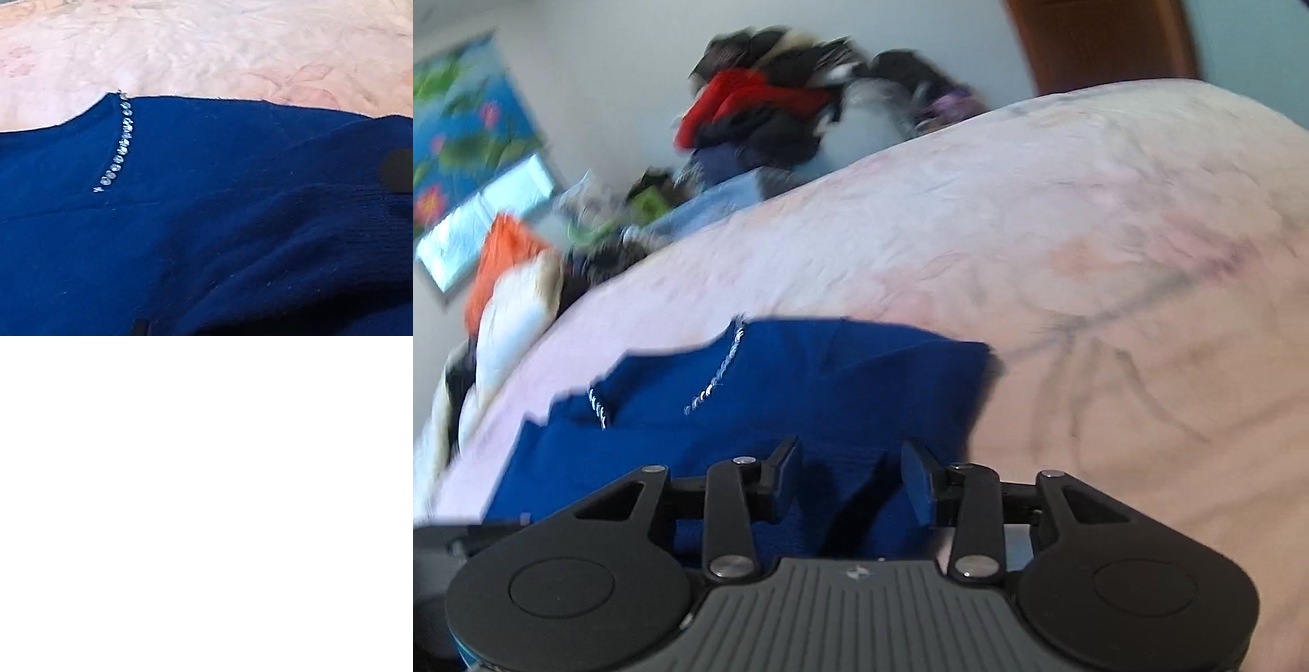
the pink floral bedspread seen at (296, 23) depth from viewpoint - 40.3 centimeters
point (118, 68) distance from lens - 34.4 centimeters
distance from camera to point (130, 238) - 19.3 centimeters
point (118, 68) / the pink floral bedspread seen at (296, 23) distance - 17.3 centimeters
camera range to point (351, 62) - 34.3 centimeters
